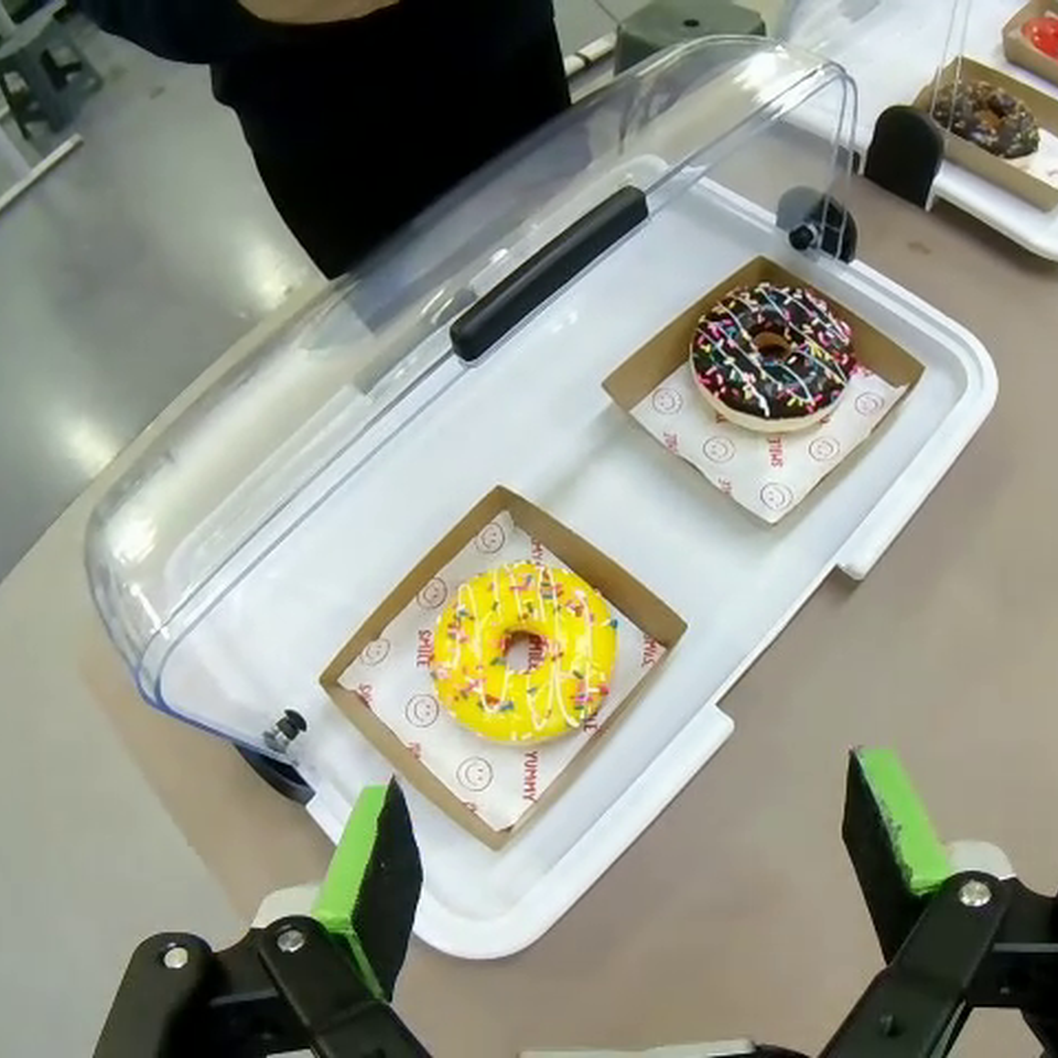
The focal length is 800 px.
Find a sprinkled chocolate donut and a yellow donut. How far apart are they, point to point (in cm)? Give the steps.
Sprinkled chocolate donut: pixel (770, 358), depth: about 45.3 cm
Yellow donut: pixel (505, 704), depth: about 37.2 cm
Difference across the image: about 23.4 cm
Depth difference = 45.3 - 37.2 = 8.1 cm
Total distance = sqrt(difference across the image^2 + depth difference^2) = sqrt(23.4^2 + 8.1^2) = 24.8 cm
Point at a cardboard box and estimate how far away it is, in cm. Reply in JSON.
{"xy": [583, 560], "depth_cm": 41.5}
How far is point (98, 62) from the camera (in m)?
2.409
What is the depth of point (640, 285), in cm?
50.0
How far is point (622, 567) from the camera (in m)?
0.400
